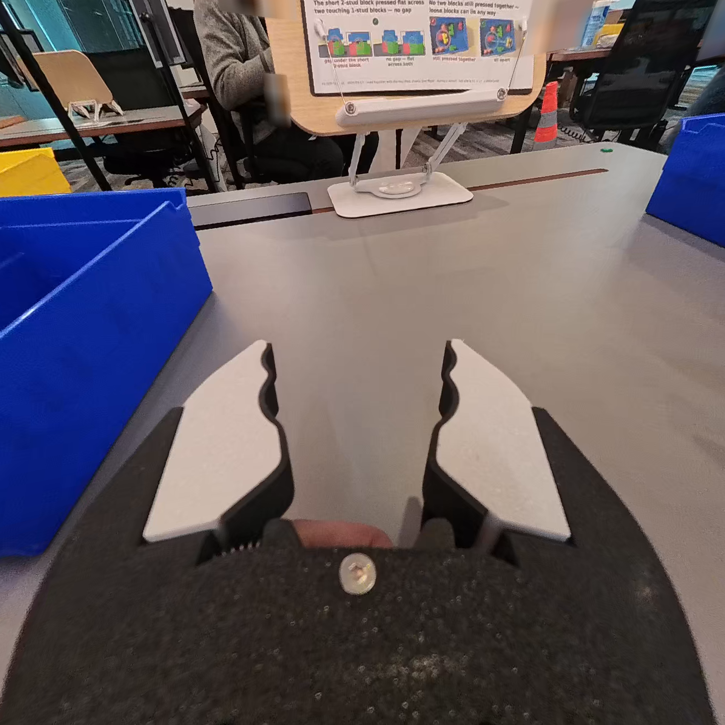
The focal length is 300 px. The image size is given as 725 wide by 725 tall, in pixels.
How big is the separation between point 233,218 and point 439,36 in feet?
1.189

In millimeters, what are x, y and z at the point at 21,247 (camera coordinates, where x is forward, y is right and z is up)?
(319, -357, 121)

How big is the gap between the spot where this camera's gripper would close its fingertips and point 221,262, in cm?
33.4

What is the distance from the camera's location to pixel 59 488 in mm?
174

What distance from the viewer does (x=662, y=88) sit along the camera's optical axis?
1.965 m

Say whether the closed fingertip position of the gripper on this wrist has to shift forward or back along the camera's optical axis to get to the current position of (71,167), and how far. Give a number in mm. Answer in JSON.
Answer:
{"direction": "forward", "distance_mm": 3760}

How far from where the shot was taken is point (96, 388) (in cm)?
19.5

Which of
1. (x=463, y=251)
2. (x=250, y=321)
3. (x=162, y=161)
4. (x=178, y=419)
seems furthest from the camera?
(x=162, y=161)

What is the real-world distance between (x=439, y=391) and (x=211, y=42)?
145.3 cm

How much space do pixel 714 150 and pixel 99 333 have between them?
1.990ft

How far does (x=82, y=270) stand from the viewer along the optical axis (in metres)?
0.180

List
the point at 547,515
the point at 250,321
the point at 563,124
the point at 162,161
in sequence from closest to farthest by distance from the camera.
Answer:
the point at 547,515, the point at 250,321, the point at 162,161, the point at 563,124

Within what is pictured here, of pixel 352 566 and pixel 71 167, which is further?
pixel 71 167

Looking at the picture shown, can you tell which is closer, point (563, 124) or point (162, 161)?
point (162, 161)

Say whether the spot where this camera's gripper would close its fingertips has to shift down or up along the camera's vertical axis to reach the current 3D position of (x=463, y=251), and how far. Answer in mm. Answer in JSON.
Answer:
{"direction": "up", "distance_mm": 128}

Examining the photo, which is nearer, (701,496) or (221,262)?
(701,496)

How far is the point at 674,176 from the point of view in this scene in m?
0.373

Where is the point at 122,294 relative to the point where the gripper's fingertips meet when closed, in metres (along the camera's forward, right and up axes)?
(0.068, -0.166, 0.038)

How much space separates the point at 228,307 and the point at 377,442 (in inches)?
8.85

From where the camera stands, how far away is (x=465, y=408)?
88 millimetres

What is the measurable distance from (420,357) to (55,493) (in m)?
0.251

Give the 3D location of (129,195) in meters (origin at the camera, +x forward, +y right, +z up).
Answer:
(0.286, -0.219, 0.157)

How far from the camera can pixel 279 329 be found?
0.964ft

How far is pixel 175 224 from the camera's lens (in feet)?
0.881

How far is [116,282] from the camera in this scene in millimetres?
205

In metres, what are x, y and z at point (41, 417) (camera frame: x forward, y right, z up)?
(0.161, -0.170, -0.029)

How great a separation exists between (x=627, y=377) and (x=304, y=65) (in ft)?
1.502
